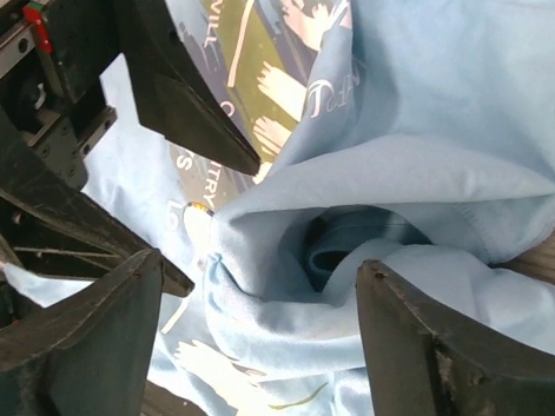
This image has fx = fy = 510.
**Question:** Could you work out the distance between pixel (101, 225) and pixel (4, 160)?
[a] 4.6 cm
[b] 6.5 cm
[c] 2.2 cm
[d] 3.2 cm
**Answer:** [a] 4.6 cm

**Question:** Could you work out the distance between pixel (265, 45) and pixel (288, 88)?
[a] 9.5 cm
[b] 5.7 cm
[c] 3.5 cm
[d] 15.6 cm
**Answer:** [c] 3.5 cm

**Question:** Could you work out the distance between pixel (477, 64) and pixel (233, 237)?
[a] 4.8 cm
[b] 26.0 cm
[c] 14.8 cm
[d] 8.5 cm
**Answer:** [c] 14.8 cm

**Question:** depth of pixel (288, 88)
[a] 62.8 cm
[b] 16.2 cm
[c] 31.9 cm
[d] 123.7 cm
**Answer:** [c] 31.9 cm

**Question:** How far is pixel (101, 225) from where the picture was taken?
[a] 20.8 cm
[b] 61.0 cm
[c] 35.6 cm
**Answer:** [a] 20.8 cm

**Question:** Could you estimate how far pixel (4, 160) is from the camera?
[a] 51.9 cm
[b] 17.8 cm
[c] 30.4 cm
[d] 10.4 cm
**Answer:** [b] 17.8 cm

**Question:** What's the range from the camera to pixel (233, 237)?
[a] 39.1 cm
[b] 9.7 cm
[c] 19.4 cm
**Answer:** [c] 19.4 cm

**Question:** the depth at pixel (7, 123)?
[a] 17.7 cm
[b] 34.1 cm
**Answer:** [a] 17.7 cm

